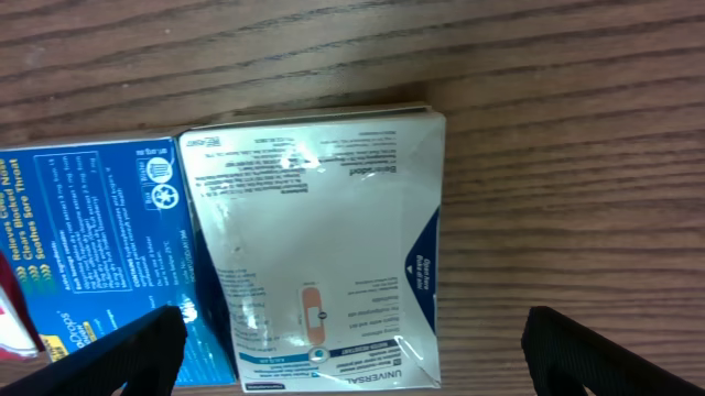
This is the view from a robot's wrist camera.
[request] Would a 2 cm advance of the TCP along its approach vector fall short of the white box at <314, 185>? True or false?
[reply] True.
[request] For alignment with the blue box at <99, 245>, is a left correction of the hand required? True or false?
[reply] True.
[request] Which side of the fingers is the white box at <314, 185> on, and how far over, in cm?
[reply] Approximately 1.1 cm left.
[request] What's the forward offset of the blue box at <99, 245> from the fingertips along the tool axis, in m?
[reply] Close to 0.039 m.
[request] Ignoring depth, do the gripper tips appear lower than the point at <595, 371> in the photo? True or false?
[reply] False.
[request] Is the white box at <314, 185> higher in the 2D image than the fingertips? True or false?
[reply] True.
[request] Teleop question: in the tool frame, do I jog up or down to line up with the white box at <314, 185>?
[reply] You'd move up.
